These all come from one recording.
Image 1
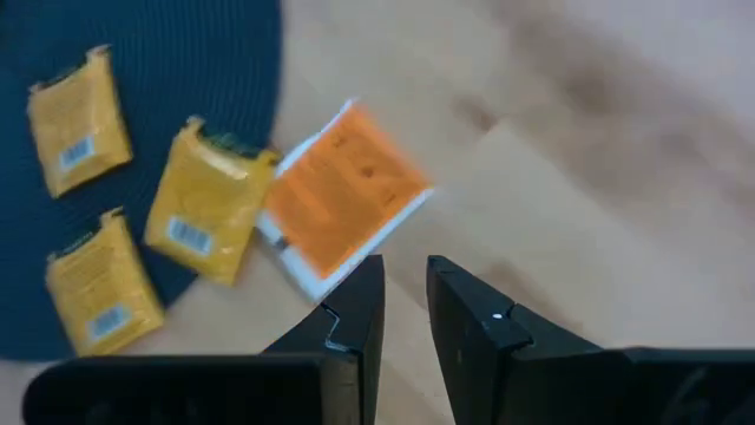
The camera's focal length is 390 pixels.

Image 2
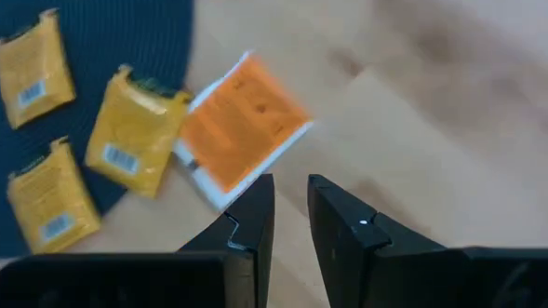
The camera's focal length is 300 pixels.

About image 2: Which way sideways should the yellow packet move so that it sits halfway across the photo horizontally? right
